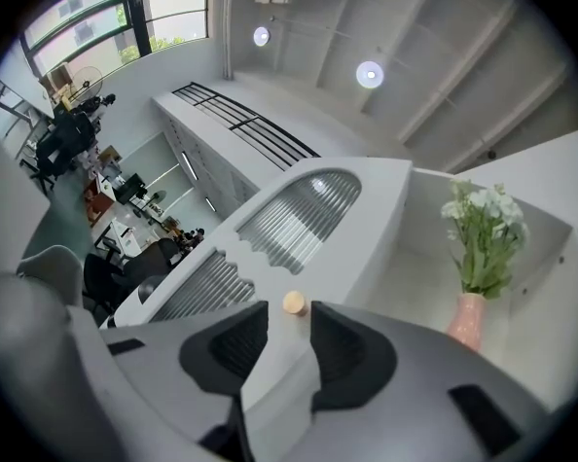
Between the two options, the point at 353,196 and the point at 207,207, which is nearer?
the point at 353,196

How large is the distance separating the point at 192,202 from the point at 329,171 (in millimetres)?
7511

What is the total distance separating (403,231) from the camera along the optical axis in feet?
1.003

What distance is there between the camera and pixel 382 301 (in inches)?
11.06

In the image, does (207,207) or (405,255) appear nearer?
(405,255)

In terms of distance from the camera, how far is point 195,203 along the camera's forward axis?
614.2 cm

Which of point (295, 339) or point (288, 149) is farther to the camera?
point (288, 149)

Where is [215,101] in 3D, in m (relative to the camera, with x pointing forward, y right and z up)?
(2.610, -1.778, 3.097)

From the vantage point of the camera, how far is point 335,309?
91 mm

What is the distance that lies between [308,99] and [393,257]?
176.15 inches

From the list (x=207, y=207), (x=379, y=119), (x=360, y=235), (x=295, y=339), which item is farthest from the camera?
(x=207, y=207)

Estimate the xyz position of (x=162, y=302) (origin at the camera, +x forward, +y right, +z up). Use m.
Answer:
(0.219, -0.244, -0.139)

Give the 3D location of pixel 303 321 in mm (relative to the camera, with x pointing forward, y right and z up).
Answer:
(127, 13, -86)

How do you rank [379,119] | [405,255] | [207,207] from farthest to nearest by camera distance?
[207,207]
[379,119]
[405,255]

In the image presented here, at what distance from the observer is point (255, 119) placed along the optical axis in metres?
2.517

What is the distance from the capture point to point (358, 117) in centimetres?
307.4

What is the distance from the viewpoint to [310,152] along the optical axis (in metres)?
2.457

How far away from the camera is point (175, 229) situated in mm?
5890

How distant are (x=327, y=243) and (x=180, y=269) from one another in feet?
0.957

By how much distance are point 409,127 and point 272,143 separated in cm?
347.3

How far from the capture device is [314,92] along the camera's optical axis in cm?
313.2

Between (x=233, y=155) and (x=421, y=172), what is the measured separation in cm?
229.2

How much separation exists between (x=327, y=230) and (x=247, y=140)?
2805mm
